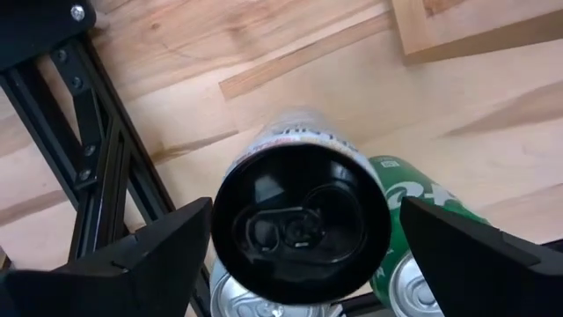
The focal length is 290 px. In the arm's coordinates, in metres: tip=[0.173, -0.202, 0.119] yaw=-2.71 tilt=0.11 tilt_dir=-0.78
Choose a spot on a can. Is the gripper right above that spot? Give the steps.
Can: at (302, 220)
Going straight down, the gripper lands at: (309, 210)
Offset right in the image ≈ -0.003 m
Offset up in the image ≈ 0.003 m
Image right, in the arm's axes = (cos(yaw), sin(yaw)) = (cos(-2.71), sin(-2.71)) = (-0.908, -0.418)
Image up, in the arm's axes = (-sin(yaw), cos(yaw)) = (0.418, -0.908)
Move = offset right × image right + offset up × image up = -0.003 × (-0.908, -0.418) + 0.003 × (0.418, -0.908) = (0.004, -0.001) m
New position = tip + move = (0.173, -0.202) + (0.004, -0.001) = (0.177, -0.203) m
Length of the move = √(0.004² + (-0.001)²) = 0.004 m
Lined up (within 0.02 m)? 0.004 < 0.02, so yes
